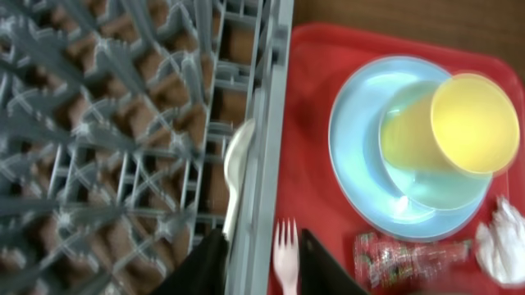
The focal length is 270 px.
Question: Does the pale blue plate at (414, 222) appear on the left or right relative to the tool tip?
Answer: Right.

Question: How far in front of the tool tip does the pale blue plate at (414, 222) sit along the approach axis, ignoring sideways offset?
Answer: 13.8 centimeters.

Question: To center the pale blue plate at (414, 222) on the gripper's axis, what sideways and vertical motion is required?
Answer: 15.4 centimeters to the right and 11.4 centimeters down.

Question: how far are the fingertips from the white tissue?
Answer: 29.1 centimeters.

